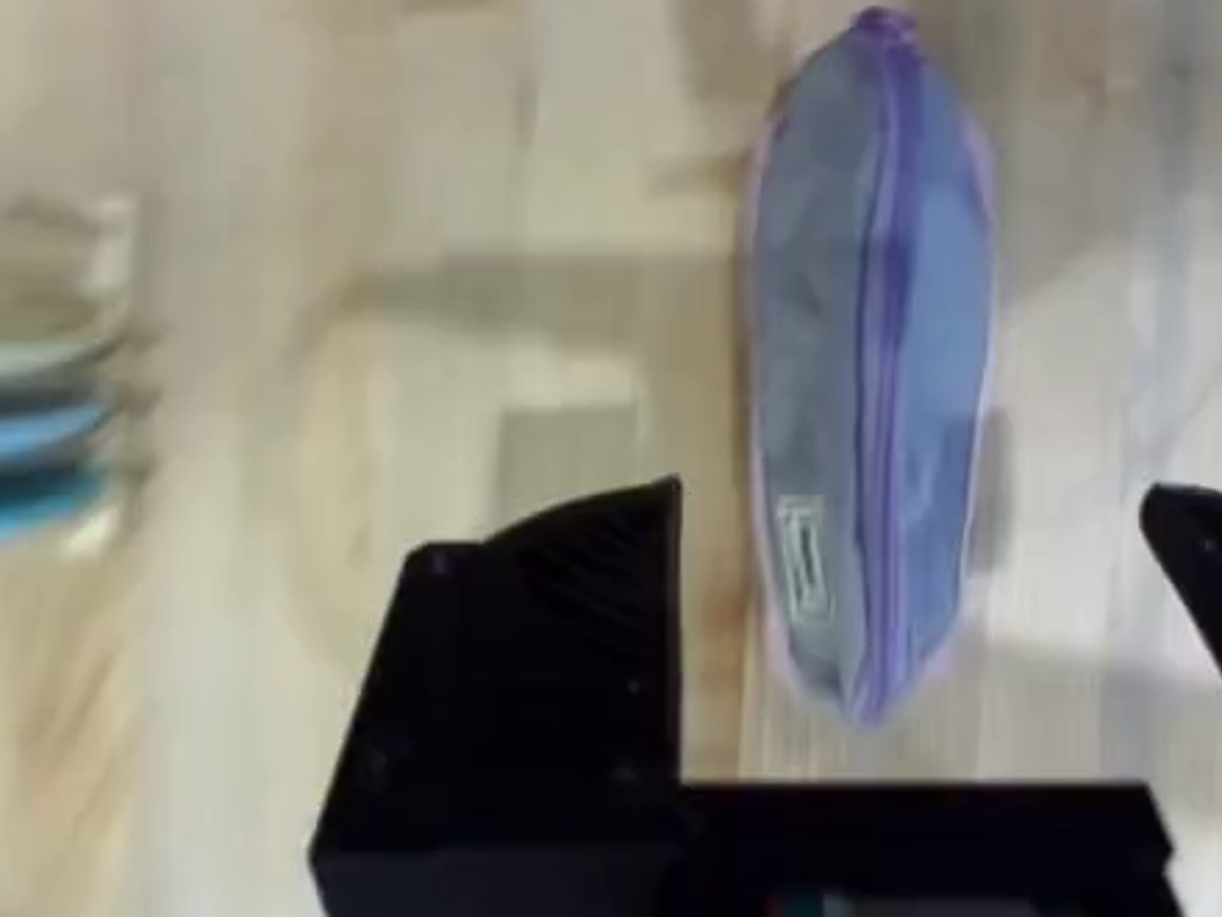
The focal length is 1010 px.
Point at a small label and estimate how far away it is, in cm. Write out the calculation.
Location: (795, 509)
Edges: (796, 495), (811, 622)
Size in the image = √((811 − 796)² + (622 − 495)²) = 128 px
Real size ≈ 4.1 cm
Depth = focal length × real size / size in the image = 1010 × 4.1 / 128 = 32.4 cm
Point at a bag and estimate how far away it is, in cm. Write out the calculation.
Location: (870, 198)
Edges: (867, 12), (867, 721)
Size in the image = 721 − 12 = 709 px
Real size ≈ 21.2 cm
Depth = focal length × real size / size in the image = 1010 × 21.2 / 709 = 30.2 cm
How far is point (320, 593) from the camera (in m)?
0.38
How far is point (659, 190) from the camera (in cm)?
37.2
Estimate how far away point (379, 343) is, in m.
0.37
